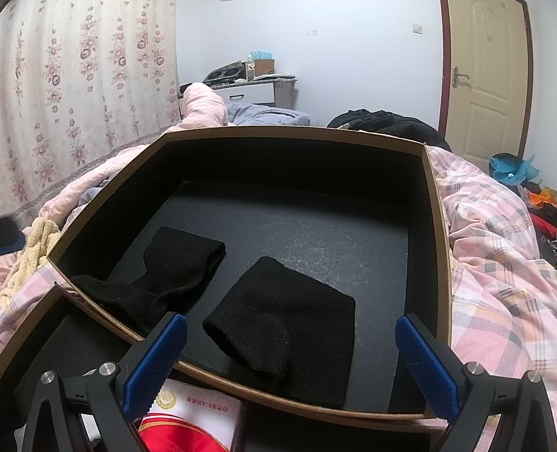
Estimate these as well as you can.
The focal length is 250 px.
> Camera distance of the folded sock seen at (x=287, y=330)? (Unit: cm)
14.0 centimeters
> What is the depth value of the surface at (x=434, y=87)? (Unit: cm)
148.2 centimeters
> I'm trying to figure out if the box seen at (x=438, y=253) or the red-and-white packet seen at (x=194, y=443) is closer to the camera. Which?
The red-and-white packet
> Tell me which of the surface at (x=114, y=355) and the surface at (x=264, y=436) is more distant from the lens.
The surface at (x=114, y=355)
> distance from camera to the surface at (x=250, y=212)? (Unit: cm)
27.8 centimeters
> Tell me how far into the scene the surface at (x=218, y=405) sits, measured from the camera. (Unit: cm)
10.4 centimeters
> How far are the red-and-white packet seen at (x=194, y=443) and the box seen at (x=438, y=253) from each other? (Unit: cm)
17.6 centimeters
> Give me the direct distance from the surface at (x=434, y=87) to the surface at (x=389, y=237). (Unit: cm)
204.2 centimeters
